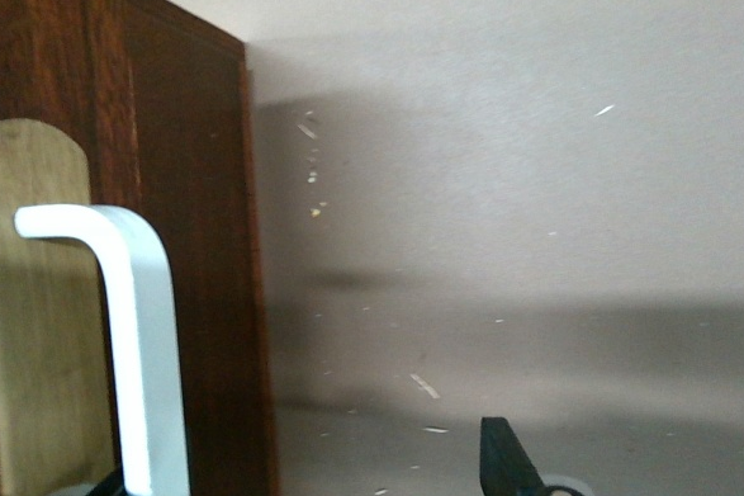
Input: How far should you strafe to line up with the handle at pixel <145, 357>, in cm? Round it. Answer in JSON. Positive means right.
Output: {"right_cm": -4}
